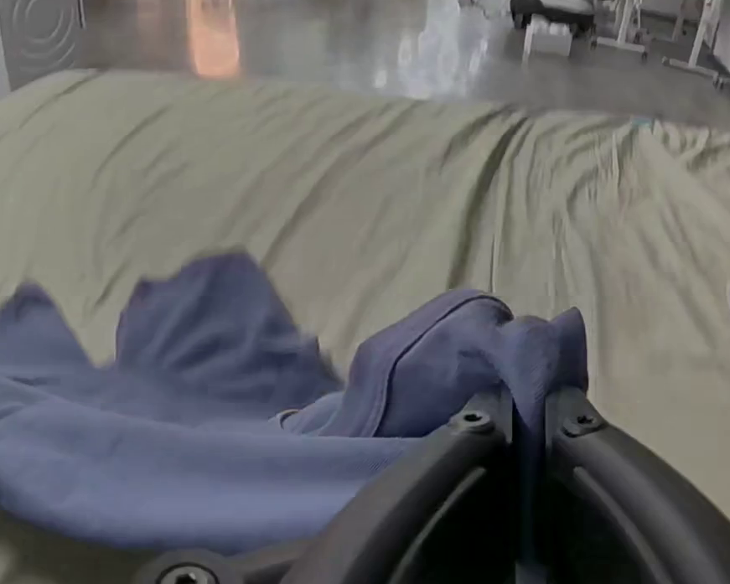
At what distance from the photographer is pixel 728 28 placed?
2.481 metres

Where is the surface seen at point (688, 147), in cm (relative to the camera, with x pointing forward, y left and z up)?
(70.4, -59.1, 25.6)

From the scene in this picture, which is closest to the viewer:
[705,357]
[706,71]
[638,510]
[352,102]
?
[638,510]

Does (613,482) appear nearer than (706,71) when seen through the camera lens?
Yes

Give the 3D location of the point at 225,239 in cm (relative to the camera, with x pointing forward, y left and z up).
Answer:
(57.5, 17.1, 5.7)

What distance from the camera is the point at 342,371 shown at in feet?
1.402

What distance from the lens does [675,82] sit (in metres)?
2.459

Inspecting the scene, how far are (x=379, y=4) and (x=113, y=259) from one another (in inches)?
174.68

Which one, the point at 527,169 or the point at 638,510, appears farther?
the point at 527,169

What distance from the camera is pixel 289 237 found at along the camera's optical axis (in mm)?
571

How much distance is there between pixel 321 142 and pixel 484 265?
14.83 inches

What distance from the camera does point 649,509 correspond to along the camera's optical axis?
0.060m

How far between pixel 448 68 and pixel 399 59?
365mm

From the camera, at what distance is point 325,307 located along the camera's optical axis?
48.6cm

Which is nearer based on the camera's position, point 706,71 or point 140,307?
point 140,307

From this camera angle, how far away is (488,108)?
848 mm

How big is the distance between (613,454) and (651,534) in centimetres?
1.9

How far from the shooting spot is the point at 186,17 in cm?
402.8

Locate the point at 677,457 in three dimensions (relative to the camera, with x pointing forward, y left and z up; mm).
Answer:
(320, -238, -150)

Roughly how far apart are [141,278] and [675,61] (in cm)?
378.8

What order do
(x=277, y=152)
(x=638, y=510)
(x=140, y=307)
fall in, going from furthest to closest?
(x=277, y=152)
(x=140, y=307)
(x=638, y=510)

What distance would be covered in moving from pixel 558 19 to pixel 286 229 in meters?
3.446

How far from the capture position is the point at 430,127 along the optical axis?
78.2 cm
